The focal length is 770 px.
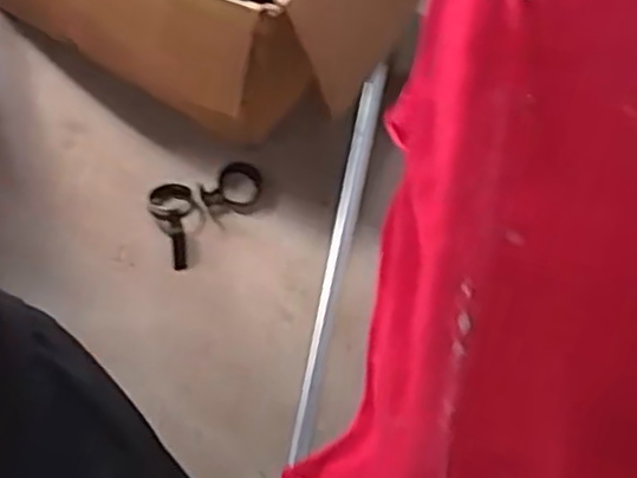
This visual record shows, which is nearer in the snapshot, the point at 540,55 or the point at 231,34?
the point at 540,55

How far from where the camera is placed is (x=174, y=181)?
1.163 m

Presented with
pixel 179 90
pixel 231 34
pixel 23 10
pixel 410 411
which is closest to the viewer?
pixel 410 411

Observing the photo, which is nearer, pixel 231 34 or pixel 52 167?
pixel 231 34

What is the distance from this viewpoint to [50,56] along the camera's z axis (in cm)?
127.7

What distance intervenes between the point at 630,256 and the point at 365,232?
80.6 centimetres

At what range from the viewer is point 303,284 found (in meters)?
1.156

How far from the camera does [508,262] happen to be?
463mm

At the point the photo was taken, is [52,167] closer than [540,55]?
No

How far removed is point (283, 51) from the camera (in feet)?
3.298

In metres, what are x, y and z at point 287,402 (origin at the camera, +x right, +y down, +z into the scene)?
(-0.046, 0.228, 1.094)

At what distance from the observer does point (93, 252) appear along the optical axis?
3.707 ft

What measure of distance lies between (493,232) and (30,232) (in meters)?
0.842

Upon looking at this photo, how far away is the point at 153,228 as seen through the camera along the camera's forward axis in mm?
1150

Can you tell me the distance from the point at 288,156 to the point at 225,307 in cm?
26.5

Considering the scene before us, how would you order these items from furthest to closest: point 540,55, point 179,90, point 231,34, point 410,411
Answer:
1. point 179,90
2. point 231,34
3. point 540,55
4. point 410,411

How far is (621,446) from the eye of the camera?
17.45 inches

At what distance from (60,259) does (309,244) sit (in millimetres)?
376

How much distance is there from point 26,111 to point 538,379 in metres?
0.972

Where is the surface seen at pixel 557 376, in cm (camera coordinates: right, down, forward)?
(12.5, 7.4, 45.1)

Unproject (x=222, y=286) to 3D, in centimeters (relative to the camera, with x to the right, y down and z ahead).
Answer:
(-14.4, 7.1, 114.8)

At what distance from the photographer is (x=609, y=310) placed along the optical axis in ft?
1.546

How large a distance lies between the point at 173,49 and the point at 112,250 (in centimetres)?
32.3
